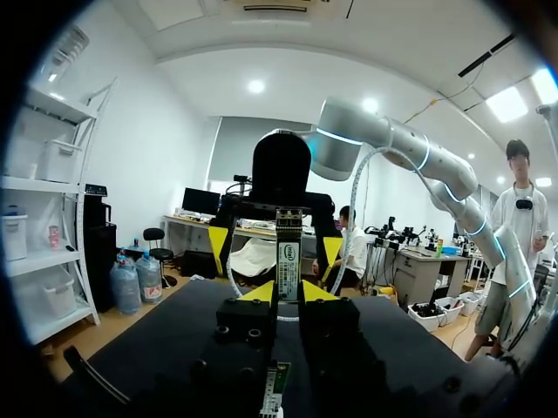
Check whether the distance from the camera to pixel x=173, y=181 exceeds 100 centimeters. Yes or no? Yes.
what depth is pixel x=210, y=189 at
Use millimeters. 3071 millimeters.
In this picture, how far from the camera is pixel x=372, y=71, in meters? 1.281 meters.
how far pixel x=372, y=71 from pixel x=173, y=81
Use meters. 2.389 meters.
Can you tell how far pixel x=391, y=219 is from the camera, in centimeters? 204.1 centimeters.
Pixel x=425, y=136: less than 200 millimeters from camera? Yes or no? No.
